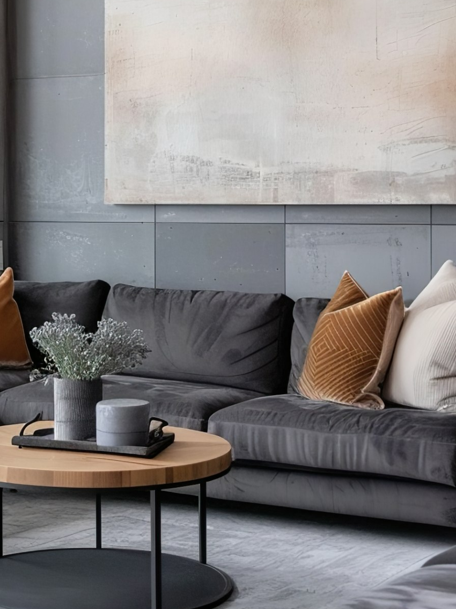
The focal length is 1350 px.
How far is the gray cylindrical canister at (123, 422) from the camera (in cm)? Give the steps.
Opposite edges: (95, 421), (150, 421)
True span ≈ 15.6 cm
Apparent span = 150 - 95 = 55 px
Distance from the camera = focal length · true span / apparent span = 1350 · 15.6 / 55 = 382.9 cm
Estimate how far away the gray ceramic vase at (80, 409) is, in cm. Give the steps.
Opposite edges: (77, 379), (77, 440)
True span ≈ 18.5 cm
Apparent span = 440 - 379 = 61 px
Distance from the camera = focal length · true span / apparent span = 1350 · 18.5 / 61 = 409.4 cm
